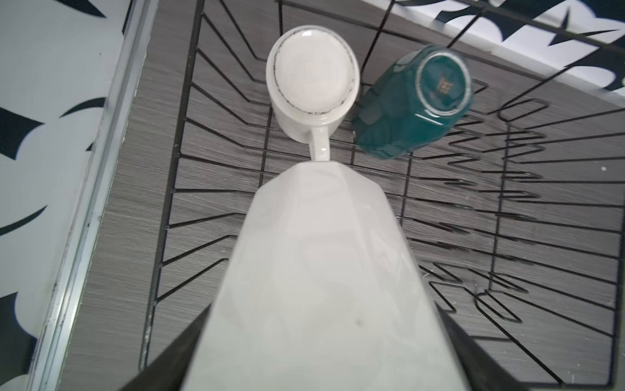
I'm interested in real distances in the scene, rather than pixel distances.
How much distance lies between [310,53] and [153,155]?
0.736 ft

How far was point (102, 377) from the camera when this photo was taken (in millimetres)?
253

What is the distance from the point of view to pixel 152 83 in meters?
0.268

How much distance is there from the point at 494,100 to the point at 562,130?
13.4 centimetres

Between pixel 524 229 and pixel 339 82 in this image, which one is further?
pixel 524 229

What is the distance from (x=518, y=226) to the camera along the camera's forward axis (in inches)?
13.18

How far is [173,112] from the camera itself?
0.888 feet

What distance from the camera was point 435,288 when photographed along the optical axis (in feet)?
0.991

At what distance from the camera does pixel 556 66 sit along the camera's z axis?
36.4cm

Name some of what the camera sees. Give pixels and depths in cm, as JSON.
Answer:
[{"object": "teal mug", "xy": [412, 101], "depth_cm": 16.8}, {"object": "cream mug", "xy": [311, 75], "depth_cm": 18.3}]

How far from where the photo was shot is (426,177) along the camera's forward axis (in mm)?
305

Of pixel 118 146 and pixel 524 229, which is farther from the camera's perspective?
pixel 524 229

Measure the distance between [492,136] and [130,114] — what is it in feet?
1.628

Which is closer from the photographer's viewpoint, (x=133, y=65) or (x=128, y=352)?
(x=128, y=352)

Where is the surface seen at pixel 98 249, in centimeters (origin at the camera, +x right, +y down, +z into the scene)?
(-26.1, 6.8, 25.7)

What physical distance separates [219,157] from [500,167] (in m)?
0.405

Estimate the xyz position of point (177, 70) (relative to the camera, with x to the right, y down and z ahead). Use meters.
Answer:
(-0.177, -0.138, 0.272)

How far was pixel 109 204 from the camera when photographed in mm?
261
